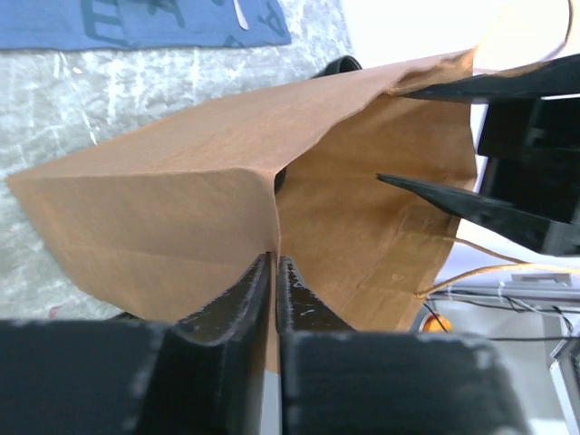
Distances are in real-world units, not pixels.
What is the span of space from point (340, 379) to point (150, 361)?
17 millimetres

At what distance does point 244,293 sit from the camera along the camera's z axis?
9.9 centimetres

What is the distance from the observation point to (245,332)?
0.235 ft

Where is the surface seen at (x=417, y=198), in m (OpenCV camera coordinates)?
(0.110, -0.019, 0.303)

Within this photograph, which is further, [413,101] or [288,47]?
[288,47]

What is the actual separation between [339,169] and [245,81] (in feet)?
0.911

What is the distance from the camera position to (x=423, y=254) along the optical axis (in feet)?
0.863

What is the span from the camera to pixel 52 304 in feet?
1.093

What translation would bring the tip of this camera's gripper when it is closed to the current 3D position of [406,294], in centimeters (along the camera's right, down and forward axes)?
(8.5, 3.3, 8.9)

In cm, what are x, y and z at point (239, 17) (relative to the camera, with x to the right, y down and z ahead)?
(-7.5, -30.8, 53.7)

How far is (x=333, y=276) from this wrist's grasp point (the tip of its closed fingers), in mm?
128

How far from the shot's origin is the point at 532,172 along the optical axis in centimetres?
22.8

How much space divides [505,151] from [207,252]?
217 millimetres

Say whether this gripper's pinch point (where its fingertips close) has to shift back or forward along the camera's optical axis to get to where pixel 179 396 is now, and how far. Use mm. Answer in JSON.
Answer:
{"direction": "back", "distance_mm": 114}

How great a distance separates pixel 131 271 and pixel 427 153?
0.246 meters

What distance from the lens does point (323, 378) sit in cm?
3.1

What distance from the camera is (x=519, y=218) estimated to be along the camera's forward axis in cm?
21.4

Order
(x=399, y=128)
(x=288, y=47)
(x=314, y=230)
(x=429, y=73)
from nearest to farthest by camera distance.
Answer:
1. (x=429, y=73)
2. (x=399, y=128)
3. (x=314, y=230)
4. (x=288, y=47)

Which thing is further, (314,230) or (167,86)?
(167,86)

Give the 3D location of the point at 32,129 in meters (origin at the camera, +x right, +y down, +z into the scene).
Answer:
(-0.245, -0.087, 0.335)

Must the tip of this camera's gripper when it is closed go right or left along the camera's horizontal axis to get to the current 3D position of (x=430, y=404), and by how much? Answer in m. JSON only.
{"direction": "right", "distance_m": 0.018}

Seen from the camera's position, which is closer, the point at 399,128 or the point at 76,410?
the point at 76,410

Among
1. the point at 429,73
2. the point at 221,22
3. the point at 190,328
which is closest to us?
the point at 190,328

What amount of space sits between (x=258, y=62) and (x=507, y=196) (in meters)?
0.441

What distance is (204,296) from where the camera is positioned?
0.196m

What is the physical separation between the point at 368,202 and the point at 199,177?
0.675 feet

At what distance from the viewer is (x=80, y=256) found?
289mm
